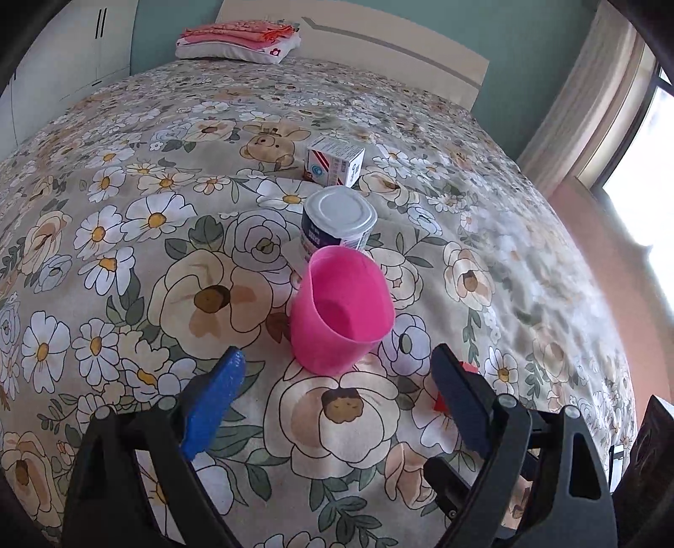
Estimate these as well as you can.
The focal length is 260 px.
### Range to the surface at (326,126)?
41.9 cm

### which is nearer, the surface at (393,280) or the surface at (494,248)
the surface at (393,280)

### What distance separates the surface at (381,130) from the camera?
50.9 cm

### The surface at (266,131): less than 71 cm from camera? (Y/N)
Y

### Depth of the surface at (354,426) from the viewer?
14.3 cm

